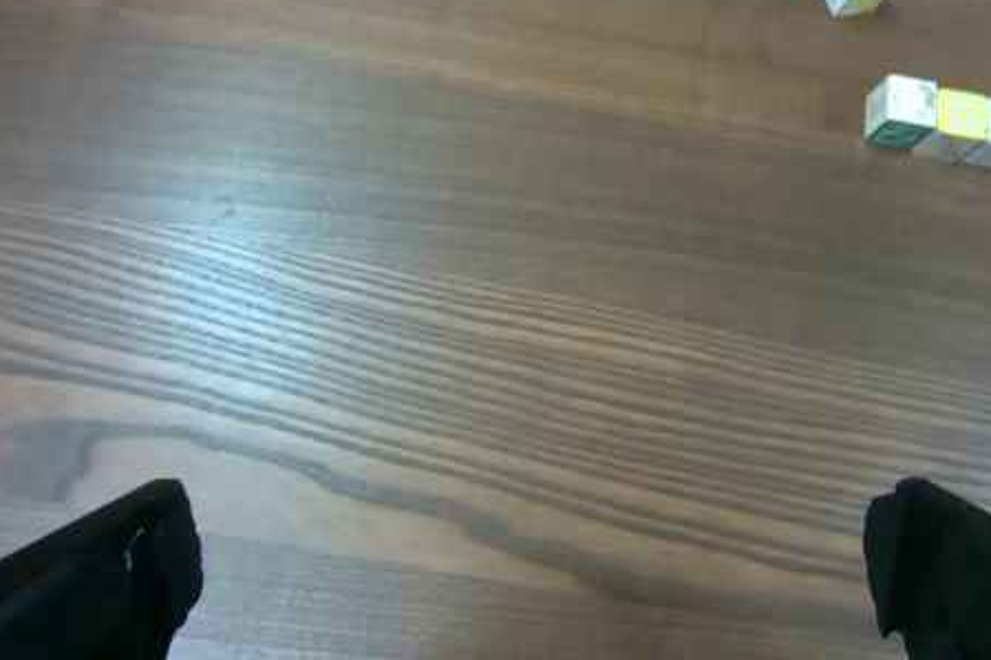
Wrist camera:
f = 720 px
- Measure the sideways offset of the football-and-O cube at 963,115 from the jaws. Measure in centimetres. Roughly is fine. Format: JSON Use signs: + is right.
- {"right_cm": 24}
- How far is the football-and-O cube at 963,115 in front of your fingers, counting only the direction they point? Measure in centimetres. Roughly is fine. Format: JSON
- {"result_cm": 34}
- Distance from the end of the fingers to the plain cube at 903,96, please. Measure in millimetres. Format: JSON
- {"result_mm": 407}
